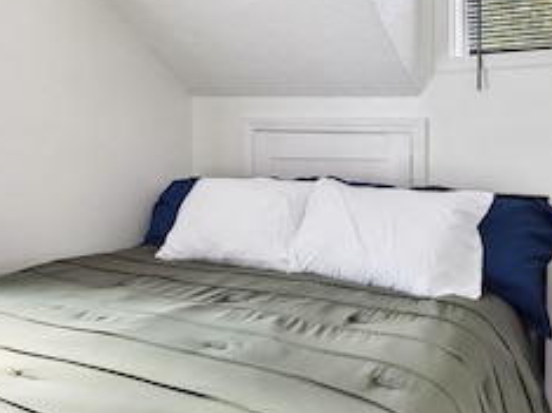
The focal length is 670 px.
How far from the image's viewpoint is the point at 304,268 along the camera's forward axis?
8.33ft

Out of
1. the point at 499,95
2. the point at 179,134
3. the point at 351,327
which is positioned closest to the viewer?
the point at 351,327

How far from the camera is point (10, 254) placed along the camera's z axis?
259 centimetres

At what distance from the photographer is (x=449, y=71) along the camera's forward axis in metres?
2.94

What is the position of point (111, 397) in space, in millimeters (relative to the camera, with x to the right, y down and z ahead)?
(-312, 355, 1254)

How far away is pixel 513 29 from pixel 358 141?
0.78 meters

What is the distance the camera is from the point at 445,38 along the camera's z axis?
2946 millimetres

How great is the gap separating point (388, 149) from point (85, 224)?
1.39 meters

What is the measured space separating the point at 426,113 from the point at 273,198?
2.60ft

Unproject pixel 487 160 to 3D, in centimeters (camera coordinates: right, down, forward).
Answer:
(84, -20, 289)

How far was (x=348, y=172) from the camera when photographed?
3164 millimetres

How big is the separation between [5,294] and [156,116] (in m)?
1.47

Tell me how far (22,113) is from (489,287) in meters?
1.84

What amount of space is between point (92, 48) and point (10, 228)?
895 mm

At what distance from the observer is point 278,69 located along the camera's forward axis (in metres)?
3.07

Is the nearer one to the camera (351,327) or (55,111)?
(351,327)

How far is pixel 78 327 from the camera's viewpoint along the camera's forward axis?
1713 millimetres

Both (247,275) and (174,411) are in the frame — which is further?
(247,275)

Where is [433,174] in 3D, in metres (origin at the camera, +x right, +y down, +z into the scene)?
(0.65, -0.15, 2.99)

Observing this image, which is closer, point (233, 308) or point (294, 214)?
point (233, 308)

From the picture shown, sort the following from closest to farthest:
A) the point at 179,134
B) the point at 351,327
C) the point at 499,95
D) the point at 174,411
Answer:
the point at 174,411, the point at 351,327, the point at 499,95, the point at 179,134

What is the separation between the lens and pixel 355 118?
3.13m

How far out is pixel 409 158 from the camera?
303 centimetres
